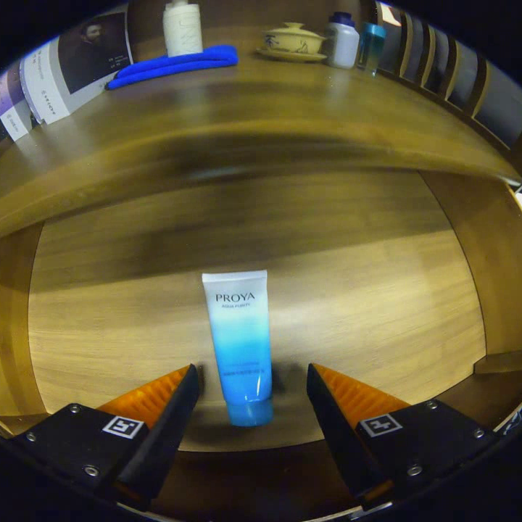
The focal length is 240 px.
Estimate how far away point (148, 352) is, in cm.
16.0
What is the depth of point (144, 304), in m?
0.17
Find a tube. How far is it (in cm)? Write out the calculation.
Position in the image: (235, 288)
Edges: (215, 350), (270, 347)
Apparent size = sqrt((270 - 215)**2 + (350 - 347)**2) = 55 px
Real size ~ 3.6 cm
Depth = focal length * real size / apparent size = 240 * 3.6 / 55 = 15.7 cm
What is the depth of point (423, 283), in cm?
18.3
